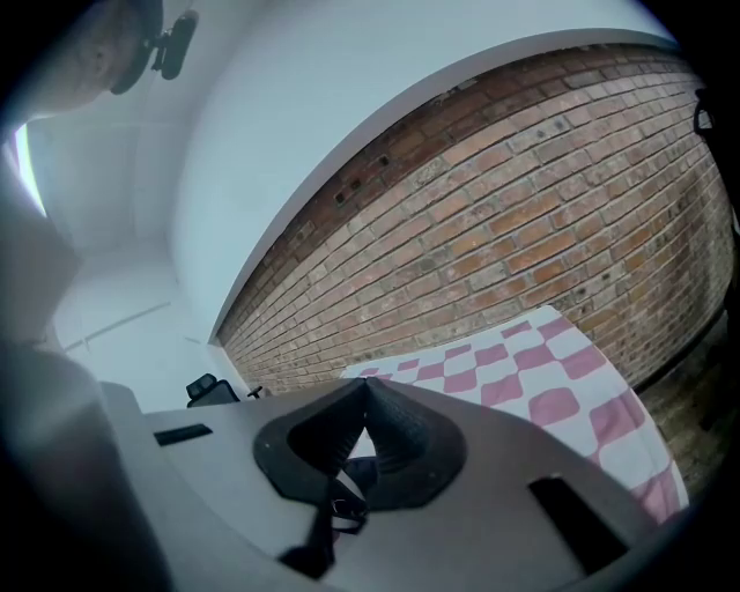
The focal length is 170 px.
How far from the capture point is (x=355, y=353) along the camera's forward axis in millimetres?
756

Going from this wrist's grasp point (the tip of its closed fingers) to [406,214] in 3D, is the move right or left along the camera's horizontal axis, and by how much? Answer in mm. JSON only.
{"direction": "right", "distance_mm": 112}

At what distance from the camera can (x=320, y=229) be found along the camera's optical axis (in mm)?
634

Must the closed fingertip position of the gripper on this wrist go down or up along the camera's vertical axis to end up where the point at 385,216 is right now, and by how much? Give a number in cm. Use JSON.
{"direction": "up", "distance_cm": 29.6}

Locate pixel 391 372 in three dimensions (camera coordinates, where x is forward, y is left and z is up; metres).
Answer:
(0.577, -0.069, -0.275)

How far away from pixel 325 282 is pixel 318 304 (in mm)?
118

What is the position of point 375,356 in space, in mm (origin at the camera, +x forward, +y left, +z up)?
(712, -16, -264)

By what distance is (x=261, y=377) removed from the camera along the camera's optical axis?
54.97 inches

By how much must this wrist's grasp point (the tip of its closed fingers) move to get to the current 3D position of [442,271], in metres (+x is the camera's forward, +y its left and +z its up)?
(0.396, -0.220, 0.122)

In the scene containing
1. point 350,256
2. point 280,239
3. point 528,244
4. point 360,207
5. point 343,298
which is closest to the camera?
point 528,244

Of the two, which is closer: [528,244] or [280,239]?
[528,244]

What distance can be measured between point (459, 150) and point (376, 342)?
0.708 metres

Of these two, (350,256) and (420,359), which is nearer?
(420,359)

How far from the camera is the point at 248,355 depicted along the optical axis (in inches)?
54.06

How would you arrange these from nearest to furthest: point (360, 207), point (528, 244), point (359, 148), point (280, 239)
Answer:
point (528, 244) < point (359, 148) < point (360, 207) < point (280, 239)

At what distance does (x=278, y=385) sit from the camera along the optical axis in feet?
4.183

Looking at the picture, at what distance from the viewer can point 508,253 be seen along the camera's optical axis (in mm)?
409

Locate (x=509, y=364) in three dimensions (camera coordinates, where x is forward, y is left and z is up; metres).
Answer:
(0.316, -0.308, -0.158)

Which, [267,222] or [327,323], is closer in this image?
[267,222]

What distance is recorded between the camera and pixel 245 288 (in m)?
1.009

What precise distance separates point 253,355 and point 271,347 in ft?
1.378

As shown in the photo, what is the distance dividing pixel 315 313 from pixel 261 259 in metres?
0.434

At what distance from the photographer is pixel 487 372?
0.339m

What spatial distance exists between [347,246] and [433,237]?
29.5cm

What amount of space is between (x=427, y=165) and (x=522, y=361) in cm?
55.7

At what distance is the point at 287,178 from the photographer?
471 mm

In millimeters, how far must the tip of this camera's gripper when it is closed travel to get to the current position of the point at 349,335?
648
